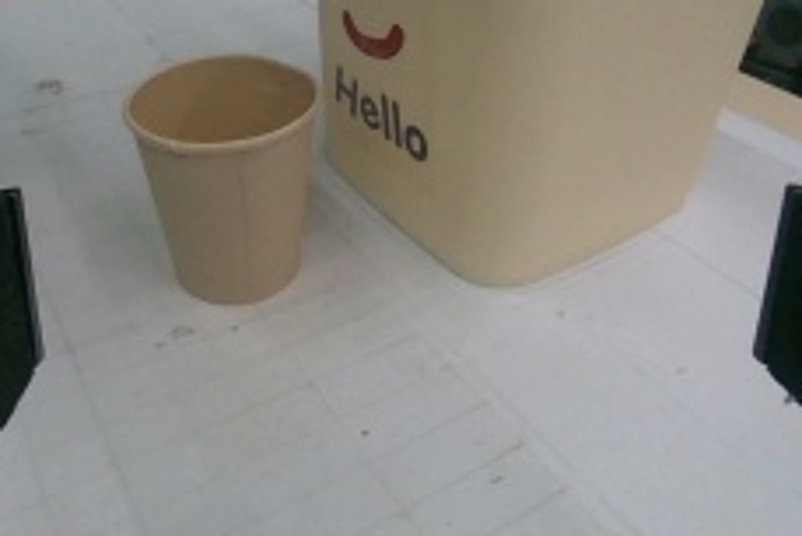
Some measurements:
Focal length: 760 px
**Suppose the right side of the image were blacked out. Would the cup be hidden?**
No.

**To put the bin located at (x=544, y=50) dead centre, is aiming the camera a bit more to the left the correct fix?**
No.

